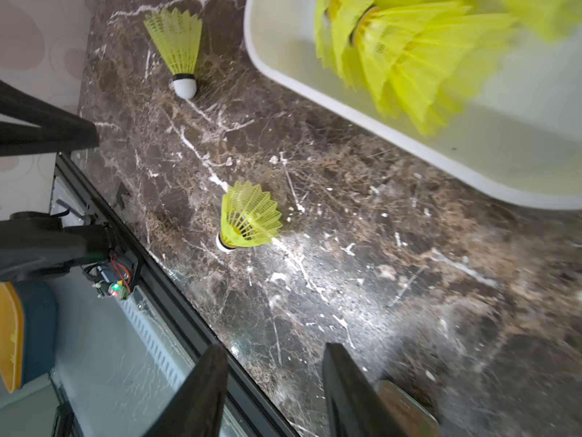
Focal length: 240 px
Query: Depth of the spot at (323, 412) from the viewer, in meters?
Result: 0.243 m.
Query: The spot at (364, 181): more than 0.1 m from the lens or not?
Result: Yep.
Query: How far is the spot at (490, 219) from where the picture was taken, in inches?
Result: 6.9 in.
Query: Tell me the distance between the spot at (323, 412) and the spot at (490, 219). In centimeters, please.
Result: 21.5 cm.
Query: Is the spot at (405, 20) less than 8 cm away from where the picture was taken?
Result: Nope.
